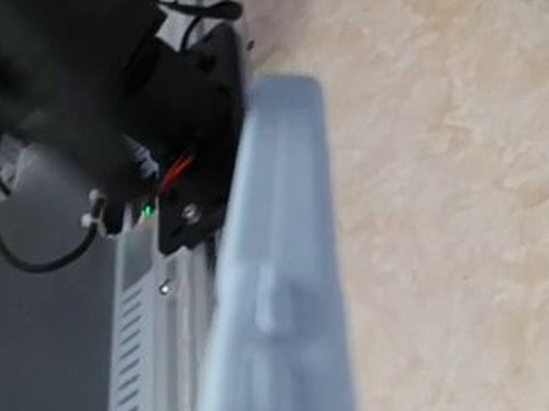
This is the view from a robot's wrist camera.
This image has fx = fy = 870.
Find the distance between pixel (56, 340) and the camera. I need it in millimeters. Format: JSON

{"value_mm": 575}

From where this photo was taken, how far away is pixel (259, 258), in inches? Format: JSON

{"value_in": 3.1}

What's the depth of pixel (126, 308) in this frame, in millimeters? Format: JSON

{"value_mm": 532}

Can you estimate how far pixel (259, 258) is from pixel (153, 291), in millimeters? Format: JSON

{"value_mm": 451}

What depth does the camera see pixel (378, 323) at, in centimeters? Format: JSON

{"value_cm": 37.9}

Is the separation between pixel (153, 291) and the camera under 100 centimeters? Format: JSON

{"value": true}

